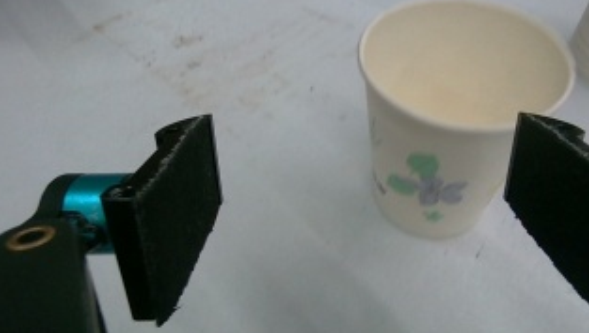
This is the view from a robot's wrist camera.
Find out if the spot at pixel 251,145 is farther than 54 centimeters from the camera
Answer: no
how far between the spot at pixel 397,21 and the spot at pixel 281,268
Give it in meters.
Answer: roughly 0.113 meters
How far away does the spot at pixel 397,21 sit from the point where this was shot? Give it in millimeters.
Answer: Around 154 millimeters.
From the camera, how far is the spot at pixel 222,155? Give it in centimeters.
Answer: The camera is 22.3 centimeters from the spot at pixel 222,155.
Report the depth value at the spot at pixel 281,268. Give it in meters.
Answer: Roughly 0.179 meters from the viewpoint.
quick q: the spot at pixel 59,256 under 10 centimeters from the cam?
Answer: yes
